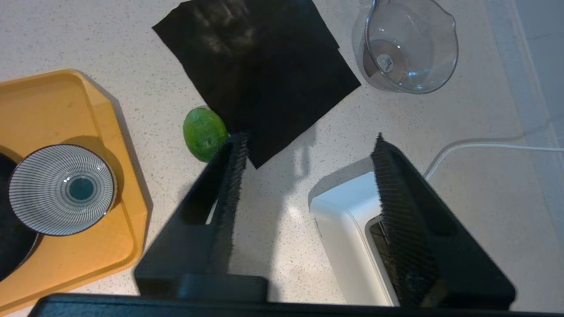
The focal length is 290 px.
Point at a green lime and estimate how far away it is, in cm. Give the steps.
Pixel: (204, 130)
Edge pixels: (189, 150), (216, 114)
Size in the image = sqrt((216 - 189)**2 + (150 - 114)**2) = 45 px
Real size ~ 6.2 cm
Distance = focal length * real size / size in the image = 290 * 6.2 / 45 = 40.0 cm
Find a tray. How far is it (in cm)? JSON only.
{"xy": [55, 110], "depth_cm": 39.8}
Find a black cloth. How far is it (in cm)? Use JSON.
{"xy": [253, 47], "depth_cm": 45.3}
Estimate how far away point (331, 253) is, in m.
0.44
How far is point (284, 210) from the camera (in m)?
0.47
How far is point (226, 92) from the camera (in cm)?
44.5
